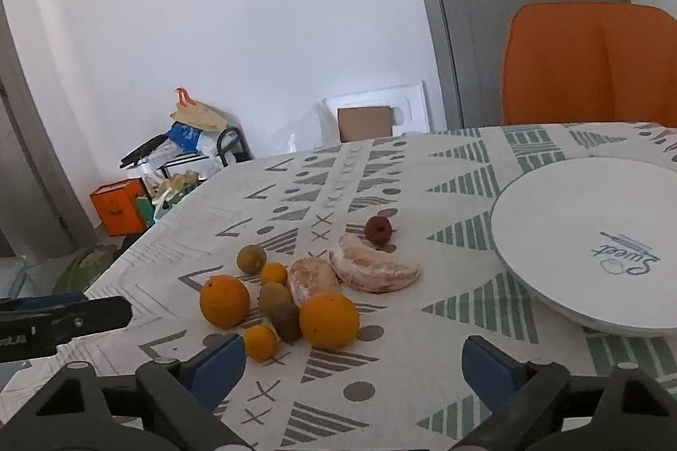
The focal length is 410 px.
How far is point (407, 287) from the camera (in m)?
0.29
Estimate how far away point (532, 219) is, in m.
0.29
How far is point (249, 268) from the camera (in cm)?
34.9
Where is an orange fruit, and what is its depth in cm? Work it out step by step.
Position in the image: (327, 316)
Edge pixels: (299, 320), (359, 320)
Apparent span = 359 - 299 = 60 px
Real span ≈ 3.8 cm
Distance = focal length × real span / apparent span = 410 × 3.8 / 60 = 26.0 cm
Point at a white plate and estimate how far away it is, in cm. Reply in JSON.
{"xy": [630, 248], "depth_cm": 25.5}
